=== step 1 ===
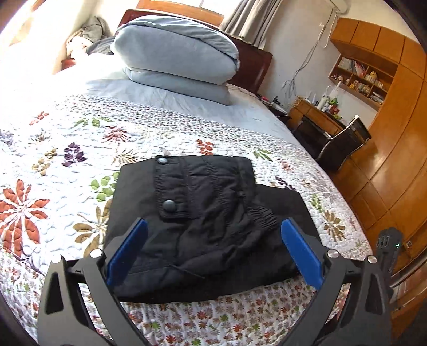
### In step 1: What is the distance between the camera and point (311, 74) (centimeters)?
174.5 cm

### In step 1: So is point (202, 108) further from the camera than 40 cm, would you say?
yes

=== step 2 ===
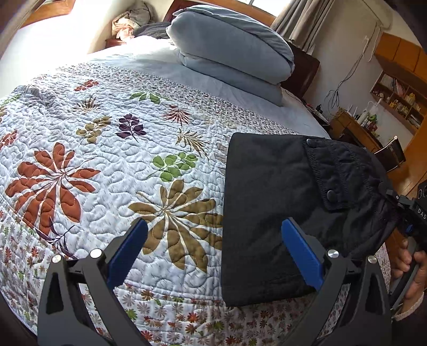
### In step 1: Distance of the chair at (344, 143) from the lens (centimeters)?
105.1 cm

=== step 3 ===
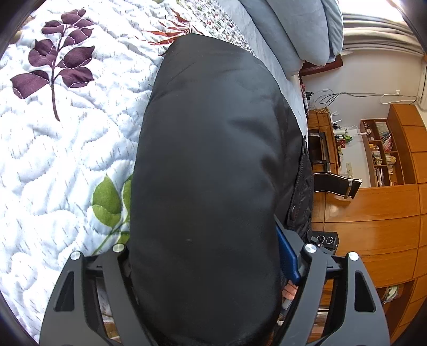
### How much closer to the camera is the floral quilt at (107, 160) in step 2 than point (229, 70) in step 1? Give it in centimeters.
55.5 cm

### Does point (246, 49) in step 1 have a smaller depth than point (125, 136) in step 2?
no

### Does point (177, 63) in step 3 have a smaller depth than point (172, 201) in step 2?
yes

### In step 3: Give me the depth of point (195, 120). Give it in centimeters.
8.0 cm

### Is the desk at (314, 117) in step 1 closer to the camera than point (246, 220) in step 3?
no

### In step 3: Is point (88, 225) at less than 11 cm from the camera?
yes

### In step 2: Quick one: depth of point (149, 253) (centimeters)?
16.4 cm

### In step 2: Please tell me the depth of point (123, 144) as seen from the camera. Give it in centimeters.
26.0 cm

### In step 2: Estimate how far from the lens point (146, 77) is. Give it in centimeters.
50.3 cm

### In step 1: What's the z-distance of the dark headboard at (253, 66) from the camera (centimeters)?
155.2 cm

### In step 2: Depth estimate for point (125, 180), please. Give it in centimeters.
21.5 cm

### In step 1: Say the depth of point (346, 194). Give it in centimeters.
126.2 cm

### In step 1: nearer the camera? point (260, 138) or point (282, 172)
point (282, 172)

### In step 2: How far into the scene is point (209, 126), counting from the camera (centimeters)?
43.1 cm

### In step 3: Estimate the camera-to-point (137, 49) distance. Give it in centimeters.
9.7 cm

